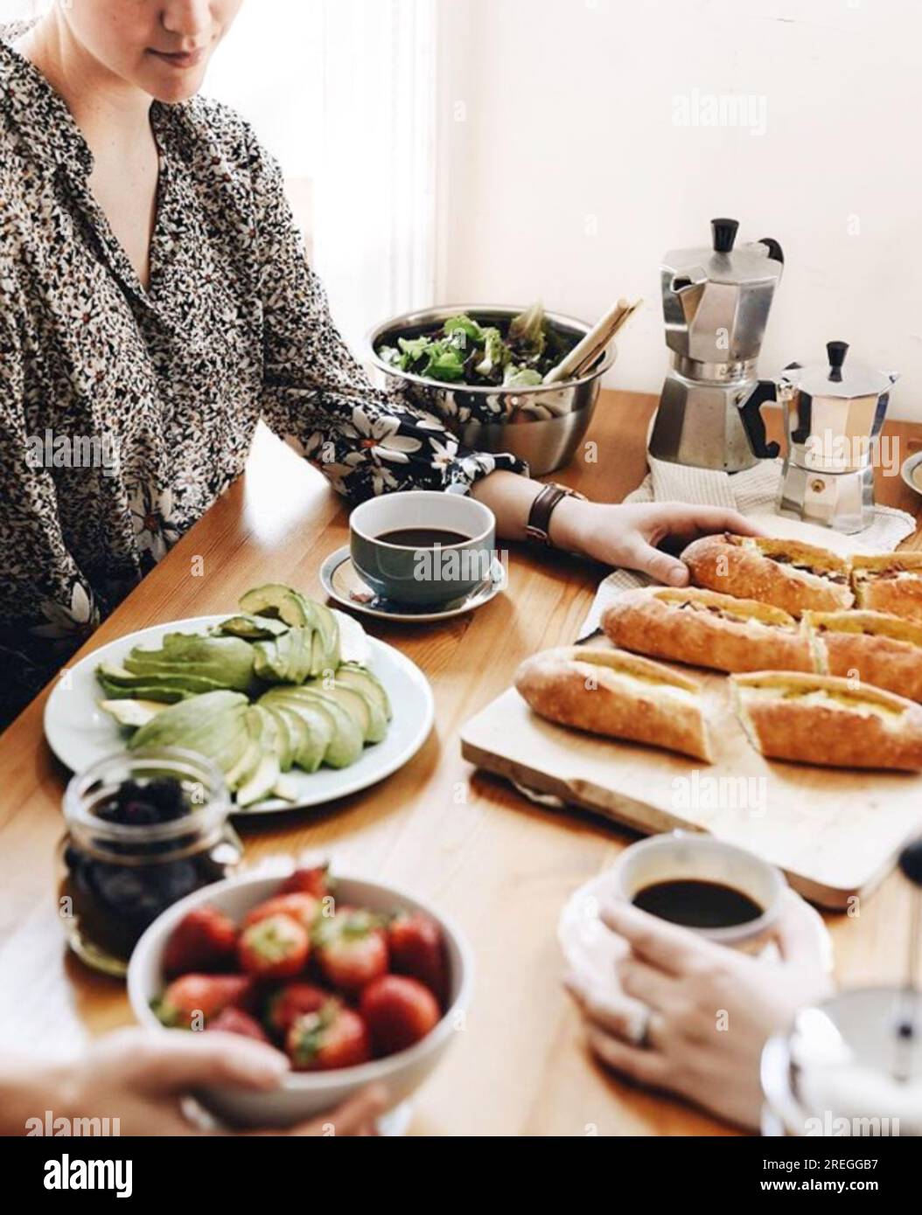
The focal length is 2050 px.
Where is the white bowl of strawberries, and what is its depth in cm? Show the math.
Pixel: (308, 984)
Edges: (130, 965), (466, 1003)
Span in pixels = sqrt((466 - 130)^2 + (1003 - 965)^2) = 338 px
Real span ≈ 17.9 cm
Depth = focal length * real span / span in pixels = 2050 * 17.9 / 338 = 108.6 cm
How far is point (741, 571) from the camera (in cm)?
153.8
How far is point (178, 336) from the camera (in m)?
1.645
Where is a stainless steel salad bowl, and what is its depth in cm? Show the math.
Pixel: (498, 406)
Edges: (369, 340), (588, 426)
Span in pixels = sqrt((588 - 369)^2 + (426 - 340)^2) = 235 px
Real span ≈ 20.0 cm
Depth = focal length * real span / span in pixels = 2050 * 20.0 / 235 = 174.5 cm
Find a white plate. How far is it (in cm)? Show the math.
Pixel: (315, 788)
Edges: (45, 707), (429, 729)
Span in pixels = sqrt((429 - 45)^2 + (729 - 707)^2) = 385 px
Real span ≈ 25.3 cm
Depth = focal length * real span / span in pixels = 2050 * 25.3 / 385 = 134.7 cm
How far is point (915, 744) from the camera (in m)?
1.335
